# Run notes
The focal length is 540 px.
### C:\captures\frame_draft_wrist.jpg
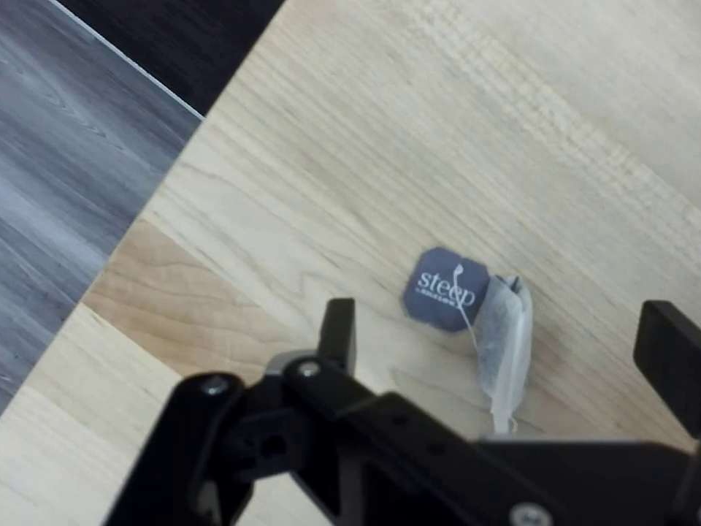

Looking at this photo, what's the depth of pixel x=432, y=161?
7.3 inches
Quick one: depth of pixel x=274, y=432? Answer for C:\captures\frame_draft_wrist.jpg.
4.5 inches
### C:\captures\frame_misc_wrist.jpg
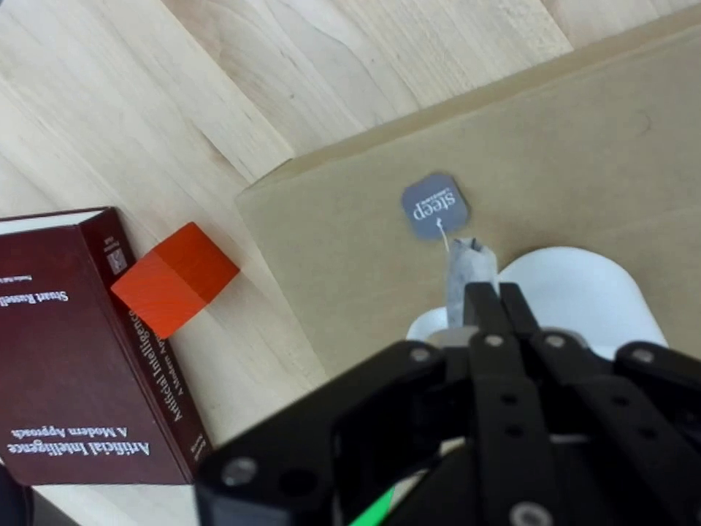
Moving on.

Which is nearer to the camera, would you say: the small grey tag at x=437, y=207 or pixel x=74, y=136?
the small grey tag at x=437, y=207
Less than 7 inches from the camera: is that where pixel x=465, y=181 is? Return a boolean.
false
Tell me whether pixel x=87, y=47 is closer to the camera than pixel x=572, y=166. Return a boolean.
false
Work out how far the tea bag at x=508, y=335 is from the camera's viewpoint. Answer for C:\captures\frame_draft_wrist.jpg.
6.9 inches
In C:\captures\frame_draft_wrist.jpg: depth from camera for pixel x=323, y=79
7.3 inches
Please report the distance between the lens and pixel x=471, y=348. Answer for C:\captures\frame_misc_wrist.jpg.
4.8 inches
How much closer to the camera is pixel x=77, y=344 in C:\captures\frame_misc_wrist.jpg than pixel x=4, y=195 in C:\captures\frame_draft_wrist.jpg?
28.0 inches
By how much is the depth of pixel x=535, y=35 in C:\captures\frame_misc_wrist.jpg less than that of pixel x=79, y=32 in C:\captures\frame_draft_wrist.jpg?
30.2 inches
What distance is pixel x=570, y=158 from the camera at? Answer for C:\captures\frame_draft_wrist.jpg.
7.1 inches
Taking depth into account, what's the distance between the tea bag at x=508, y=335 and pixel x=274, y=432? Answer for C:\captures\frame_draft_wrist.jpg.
3.6 inches
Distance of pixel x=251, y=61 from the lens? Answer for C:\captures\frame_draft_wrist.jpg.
7.4 inches
